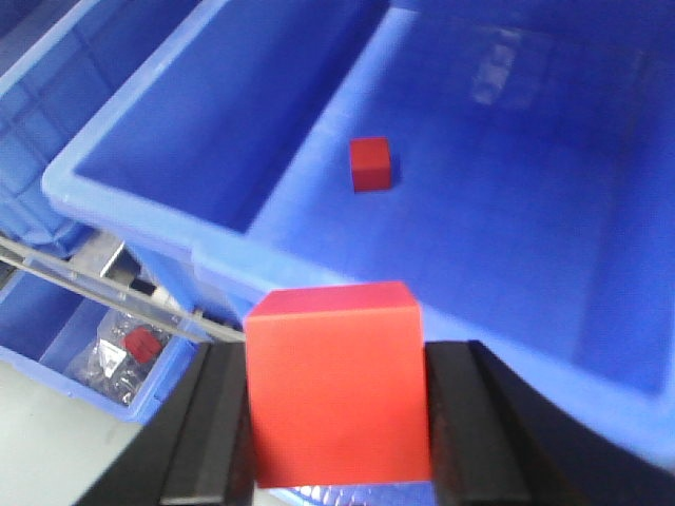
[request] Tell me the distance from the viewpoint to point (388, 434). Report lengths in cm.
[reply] 10.0 centimetres
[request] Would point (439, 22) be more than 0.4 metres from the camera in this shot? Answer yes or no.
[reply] yes
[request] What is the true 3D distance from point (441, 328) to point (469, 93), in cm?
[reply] 37.3 centimetres
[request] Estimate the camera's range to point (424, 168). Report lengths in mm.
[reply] 493 millimetres
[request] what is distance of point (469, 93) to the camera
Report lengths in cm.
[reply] 54.5 centimetres
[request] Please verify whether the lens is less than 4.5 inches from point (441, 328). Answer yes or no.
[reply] no
